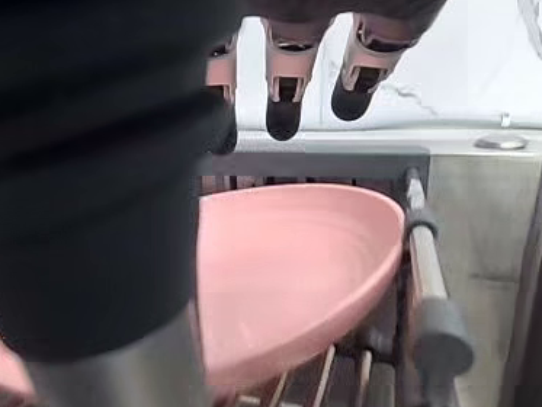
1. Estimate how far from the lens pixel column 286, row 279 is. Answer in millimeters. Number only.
250
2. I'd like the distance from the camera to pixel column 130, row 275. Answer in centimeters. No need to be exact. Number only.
6
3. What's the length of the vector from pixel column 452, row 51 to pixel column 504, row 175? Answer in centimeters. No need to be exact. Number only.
17
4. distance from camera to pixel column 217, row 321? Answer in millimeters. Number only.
221
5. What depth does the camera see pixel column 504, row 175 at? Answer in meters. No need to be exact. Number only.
0.29
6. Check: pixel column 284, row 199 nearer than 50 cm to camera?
Yes
